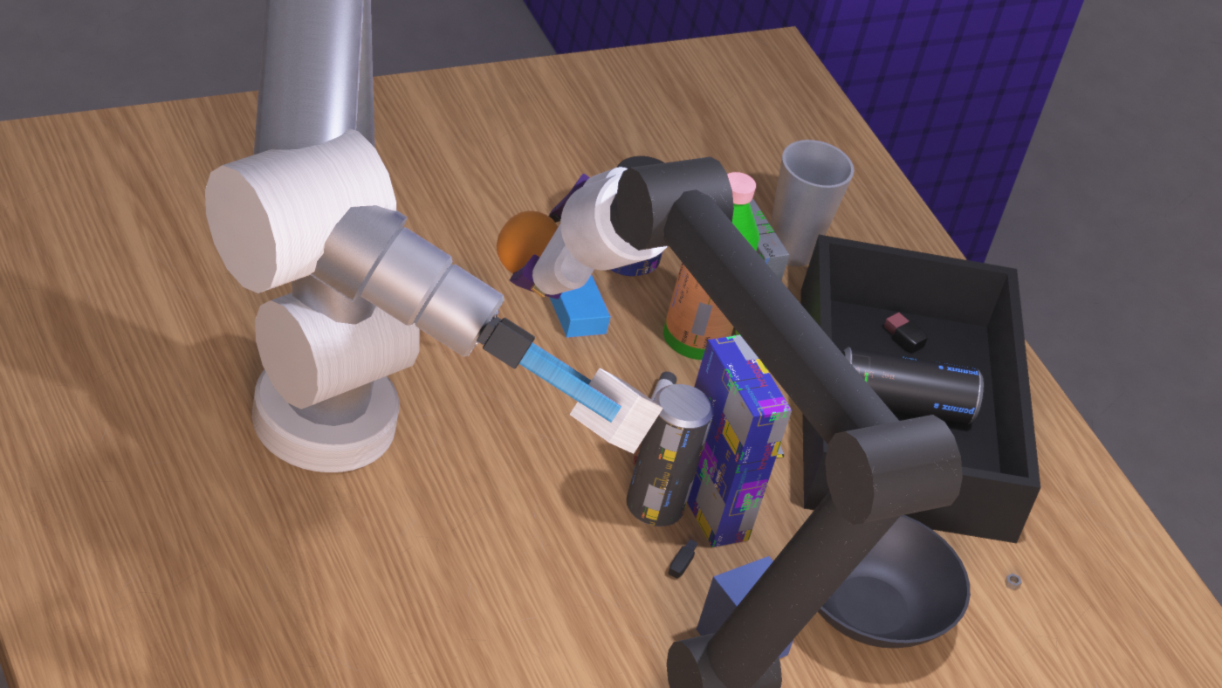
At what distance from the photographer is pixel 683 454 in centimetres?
223.7

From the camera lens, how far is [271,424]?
2.261 metres

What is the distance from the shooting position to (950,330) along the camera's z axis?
2569mm

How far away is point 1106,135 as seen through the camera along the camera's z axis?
390.9 centimetres

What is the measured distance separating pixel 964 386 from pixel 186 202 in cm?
76.6

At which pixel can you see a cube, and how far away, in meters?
(627, 417), 1.914 meters

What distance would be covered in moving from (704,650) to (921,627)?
298 mm

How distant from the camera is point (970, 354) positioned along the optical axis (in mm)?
2549

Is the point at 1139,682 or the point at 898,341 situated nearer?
the point at 1139,682

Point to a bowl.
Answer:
(902, 590)

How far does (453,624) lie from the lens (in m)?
2.177

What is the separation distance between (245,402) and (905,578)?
2.000 ft

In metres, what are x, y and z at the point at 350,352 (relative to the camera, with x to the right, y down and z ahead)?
(-0.221, 0.007, 2.199)

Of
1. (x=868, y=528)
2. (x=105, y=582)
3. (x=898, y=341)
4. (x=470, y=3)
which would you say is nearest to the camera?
(x=868, y=528)

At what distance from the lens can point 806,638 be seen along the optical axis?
2240 mm

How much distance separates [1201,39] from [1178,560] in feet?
6.325

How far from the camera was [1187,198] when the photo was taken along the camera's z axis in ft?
12.571

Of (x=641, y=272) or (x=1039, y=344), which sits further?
(x=1039, y=344)

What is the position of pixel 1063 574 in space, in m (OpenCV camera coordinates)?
(0.412, 0.209, 2.356)
